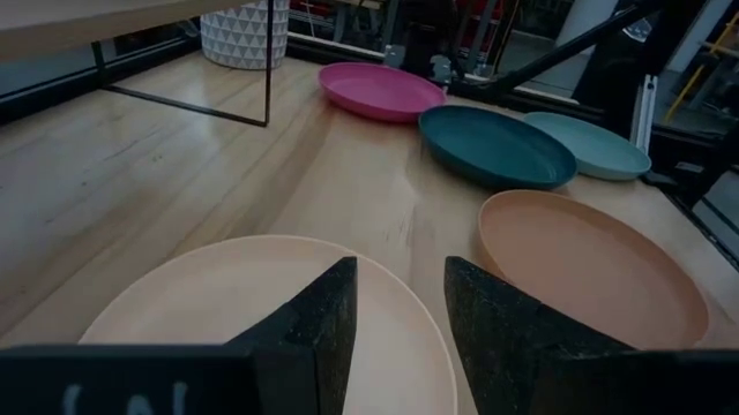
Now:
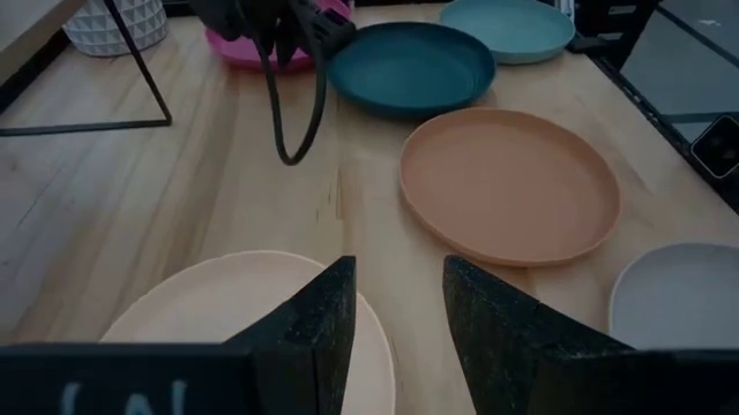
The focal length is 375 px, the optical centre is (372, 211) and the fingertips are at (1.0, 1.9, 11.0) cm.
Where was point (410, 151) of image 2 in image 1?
[488, 210]
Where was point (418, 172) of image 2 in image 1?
[495, 230]
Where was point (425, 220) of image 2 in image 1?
[500, 268]
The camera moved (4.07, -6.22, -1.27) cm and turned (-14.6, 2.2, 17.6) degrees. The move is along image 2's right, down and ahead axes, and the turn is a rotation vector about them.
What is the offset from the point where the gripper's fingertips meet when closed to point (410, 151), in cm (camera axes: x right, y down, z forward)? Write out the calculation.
Match in image 1: (488, 210)
Lens distortion: small
With the camera's turn undone = (488, 210) rotated by (14.6, -2.2, -17.6) degrees = (457, 80)
Shift in y = 80 - 151 = -71 px
Pixels from centre = 80 - 211 = -131 px
Depth = (focal length * move down - pixels from centre * move ahead) / shift = (375 * (-6.22) - (-131) * (-1.27)) / (-71) = (-2332.5 - 166.37) / (-71) = -2498.87 / (-71) = 35.2 cm
Right of the camera = (x - centre x) * depth / focal length = (410 - 372) * 35.2 / 375 = 3.6 cm
Down from the camera = (y - centre y) * depth / focal length = (151 - 211) * 35.2 / 375 = -5.6 cm
From the fingertips = (right, down, depth) - fingertips = (3.6, -5.6, 35.2) - (1.0, 1.9, 11.0) = (2.6, -7.5, 24.2) cm
Between the fingers? no
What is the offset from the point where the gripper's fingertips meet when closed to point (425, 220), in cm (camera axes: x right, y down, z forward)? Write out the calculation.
Match in image 1: (500, 268)
Lens distortion: small
With the camera's turn undone = (500, 268) rotated by (14.6, -2.2, -17.6) degrees = (482, 134)
Shift in y = 134 - 220 = -86 px
Pixels from centre = 134 - 211 = -77 px
Depth = (focal length * move down - pixels from centre * move ahead) / shift = (375 * (-6.22) - (-77) * (-1.27)) / (-86) = (-2332.5 - 97.79) / (-86) = -2430.29 / (-86) = 28.3 cm
Right of the camera = (x - centre x) * depth / focal length = (425 - 372) * 28.3 / 375 = 4.0 cm
Down from the camera = (y - centre y) * depth / focal length = (220 - 211) * 28.3 / 375 = 0.7 cm
From the fingertips = (right, down, depth) - fingertips = (4.0, 0.7, 28.3) - (1.0, 1.9, 11.0) = (3.0, -1.2, 17.3) cm
Between the fingers? no
